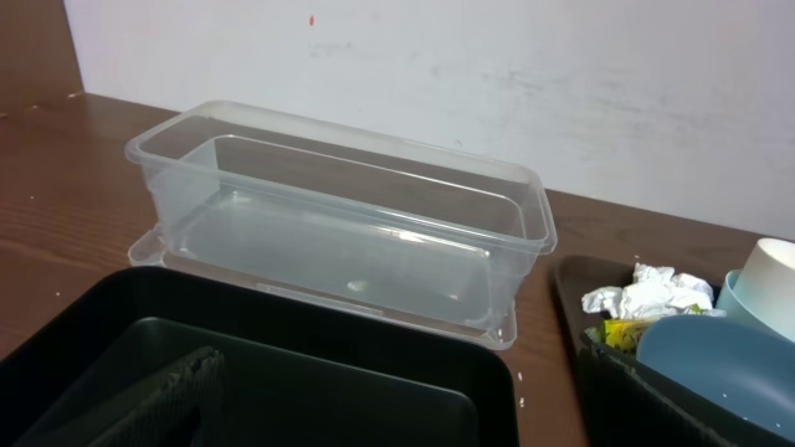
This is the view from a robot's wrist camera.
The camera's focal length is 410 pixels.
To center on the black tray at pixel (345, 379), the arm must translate left.
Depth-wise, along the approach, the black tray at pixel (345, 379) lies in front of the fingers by 13 cm.
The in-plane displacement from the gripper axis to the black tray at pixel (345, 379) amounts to 4 cm left and 15 cm down.
